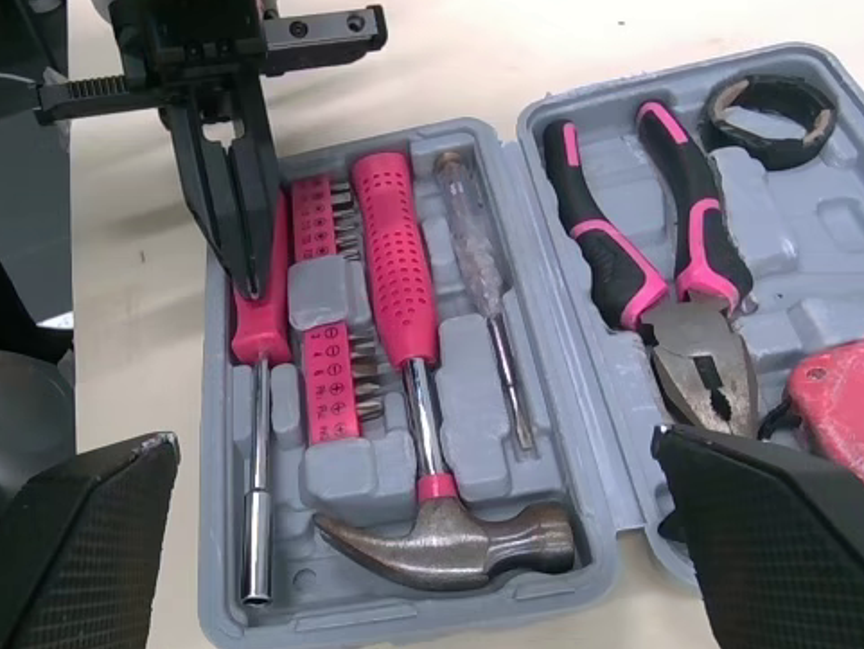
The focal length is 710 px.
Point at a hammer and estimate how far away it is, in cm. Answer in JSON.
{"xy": [449, 549], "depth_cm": 19.6}
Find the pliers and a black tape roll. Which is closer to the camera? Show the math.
Pliers: at (701, 364), depth: about 20.9 cm
Black tape roll: at (766, 94), depth: about 26.7 cm
Compare the depths: 20.9 < 26.7
Closer to the camera: pliers
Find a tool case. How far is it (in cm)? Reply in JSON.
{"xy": [825, 234], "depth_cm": 23.2}
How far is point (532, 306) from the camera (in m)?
0.229
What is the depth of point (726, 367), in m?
0.207
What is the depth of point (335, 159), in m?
0.285
